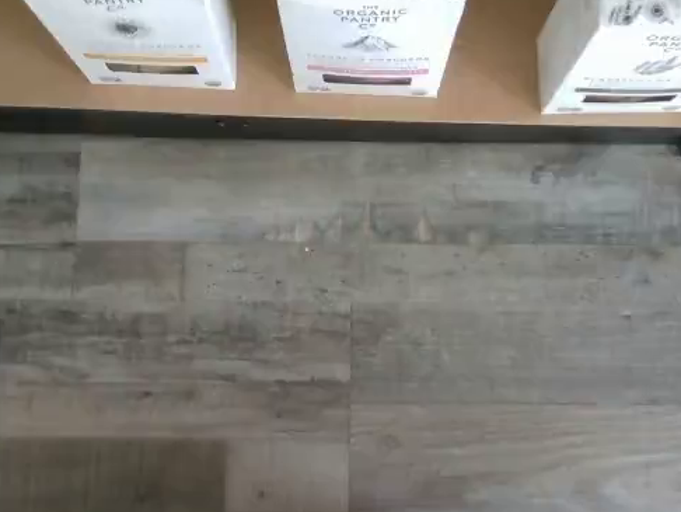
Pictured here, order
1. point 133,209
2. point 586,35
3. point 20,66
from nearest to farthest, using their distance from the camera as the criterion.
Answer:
point 586,35
point 20,66
point 133,209

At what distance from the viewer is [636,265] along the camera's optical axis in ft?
2.48

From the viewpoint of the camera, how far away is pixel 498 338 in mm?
745

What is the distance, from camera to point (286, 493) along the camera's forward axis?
72.3 cm

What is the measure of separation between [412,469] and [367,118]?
0.993ft

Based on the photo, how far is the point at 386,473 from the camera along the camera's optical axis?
0.72 m

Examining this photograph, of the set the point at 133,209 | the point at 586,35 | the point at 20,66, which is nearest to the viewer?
the point at 586,35

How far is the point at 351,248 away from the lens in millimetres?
762

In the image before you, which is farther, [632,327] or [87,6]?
[632,327]

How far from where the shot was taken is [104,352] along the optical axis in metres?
0.75

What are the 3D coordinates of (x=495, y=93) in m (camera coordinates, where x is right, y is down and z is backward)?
(0.130, -0.137, -0.713)

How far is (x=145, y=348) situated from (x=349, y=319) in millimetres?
182

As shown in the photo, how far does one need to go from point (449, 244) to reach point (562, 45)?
21.0 cm

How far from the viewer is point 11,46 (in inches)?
28.46

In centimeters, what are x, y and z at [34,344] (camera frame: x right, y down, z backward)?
(-26.8, 7.7, -75.0)

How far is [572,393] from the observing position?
736 mm

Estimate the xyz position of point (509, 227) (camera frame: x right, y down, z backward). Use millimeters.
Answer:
(154, -25, -764)

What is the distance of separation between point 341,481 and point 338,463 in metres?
0.01

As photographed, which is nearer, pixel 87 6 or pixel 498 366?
pixel 87 6

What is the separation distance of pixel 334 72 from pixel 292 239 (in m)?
0.17

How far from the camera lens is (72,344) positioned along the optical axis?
74.9 centimetres

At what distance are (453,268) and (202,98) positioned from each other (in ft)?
0.86
